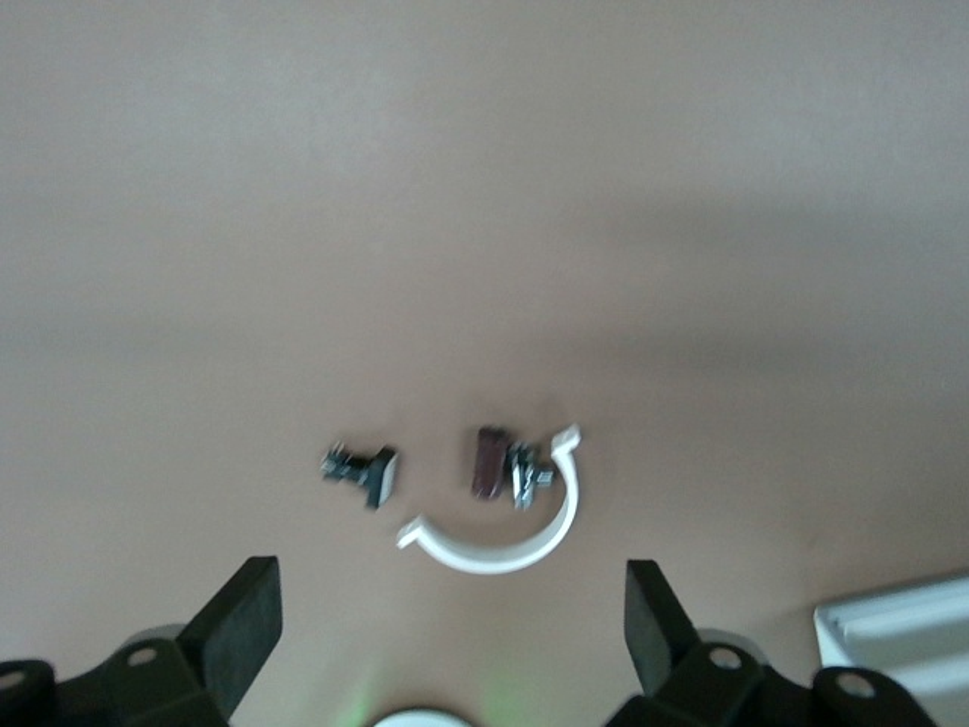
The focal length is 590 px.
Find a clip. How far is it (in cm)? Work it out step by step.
Pixel: (364, 471)
Opposite edges: (333, 446), (392, 485)
Apparent span = sqrt((392 - 333)^2 + (485 - 446)^2) = 71 px
True span: about 6.6 cm
Distance from the camera = focal length * true span / apparent span = 590 * 6.6 / 71 = 54.8 cm
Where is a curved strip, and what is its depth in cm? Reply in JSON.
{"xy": [521, 556], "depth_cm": 56.7}
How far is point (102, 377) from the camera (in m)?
0.522
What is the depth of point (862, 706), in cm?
9.0
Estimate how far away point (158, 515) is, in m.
0.572
